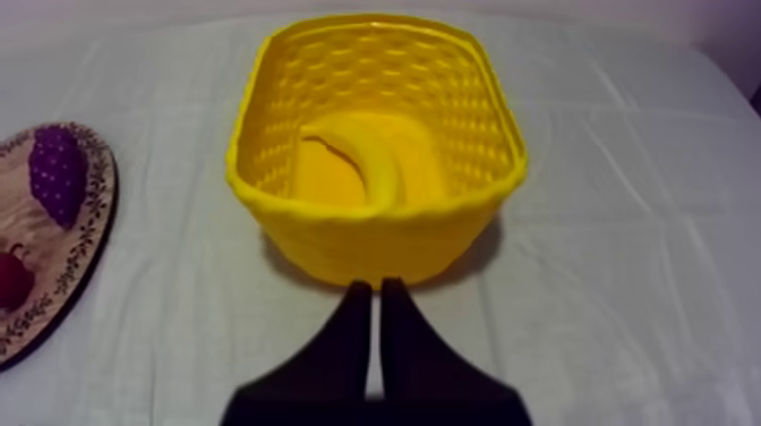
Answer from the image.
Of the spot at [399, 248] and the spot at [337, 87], the spot at [399, 248] is higher.
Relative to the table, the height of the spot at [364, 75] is 44 mm.
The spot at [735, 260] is 0 mm above the table.
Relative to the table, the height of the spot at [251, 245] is 0 mm.
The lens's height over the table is 282 mm.
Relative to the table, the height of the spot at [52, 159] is 50 mm.
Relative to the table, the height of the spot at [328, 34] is 91 mm.
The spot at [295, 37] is 97 mm above the table.
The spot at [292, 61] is 75 mm above the table.
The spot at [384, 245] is 75 mm above the table.
